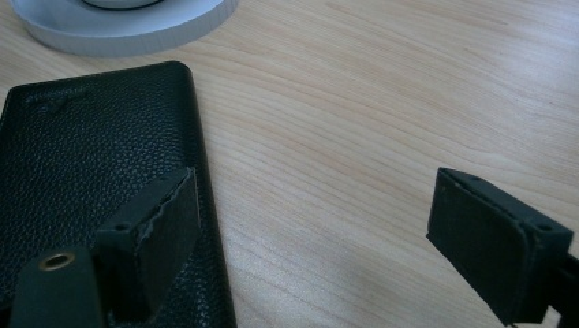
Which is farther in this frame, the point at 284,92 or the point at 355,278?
the point at 284,92

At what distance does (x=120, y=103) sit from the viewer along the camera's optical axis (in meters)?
0.152

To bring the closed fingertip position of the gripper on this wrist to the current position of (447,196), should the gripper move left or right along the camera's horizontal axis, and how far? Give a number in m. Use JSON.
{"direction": "right", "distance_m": 0.038}

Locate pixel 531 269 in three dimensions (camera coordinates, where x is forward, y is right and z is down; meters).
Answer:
(0.061, 0.051, 0.022)

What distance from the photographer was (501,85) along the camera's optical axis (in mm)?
202

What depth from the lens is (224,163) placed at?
0.156 metres

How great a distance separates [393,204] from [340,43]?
13.3 cm

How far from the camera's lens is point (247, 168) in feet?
0.507

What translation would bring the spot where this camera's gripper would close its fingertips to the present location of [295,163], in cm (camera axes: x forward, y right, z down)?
(4.6, -0.5, -0.9)

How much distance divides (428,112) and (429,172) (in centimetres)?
4.6

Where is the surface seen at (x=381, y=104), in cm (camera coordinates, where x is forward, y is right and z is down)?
(18.6, 5.9, -3.8)

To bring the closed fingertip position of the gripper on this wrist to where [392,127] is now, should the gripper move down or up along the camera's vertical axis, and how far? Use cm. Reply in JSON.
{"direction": "up", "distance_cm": 3.0}

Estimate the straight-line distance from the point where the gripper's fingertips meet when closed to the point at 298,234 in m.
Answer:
0.034

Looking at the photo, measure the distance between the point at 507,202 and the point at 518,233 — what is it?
1.0 centimetres

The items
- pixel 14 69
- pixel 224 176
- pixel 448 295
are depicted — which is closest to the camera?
pixel 448 295

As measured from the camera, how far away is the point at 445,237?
8.8cm

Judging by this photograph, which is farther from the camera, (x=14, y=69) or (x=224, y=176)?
(x=14, y=69)

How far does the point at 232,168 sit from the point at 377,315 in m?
0.094

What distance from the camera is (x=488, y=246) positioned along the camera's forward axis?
72mm

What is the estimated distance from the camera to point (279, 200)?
14.6 centimetres

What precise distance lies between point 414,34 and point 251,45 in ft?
0.418

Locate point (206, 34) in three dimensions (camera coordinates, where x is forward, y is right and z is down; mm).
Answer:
(217, -60, -95)

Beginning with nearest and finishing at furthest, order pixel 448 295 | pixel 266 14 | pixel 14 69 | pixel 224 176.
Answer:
pixel 448 295 < pixel 224 176 < pixel 14 69 < pixel 266 14

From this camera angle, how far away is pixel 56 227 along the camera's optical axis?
0.382ft

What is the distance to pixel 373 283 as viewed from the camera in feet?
0.413

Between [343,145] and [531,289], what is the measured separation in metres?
0.112
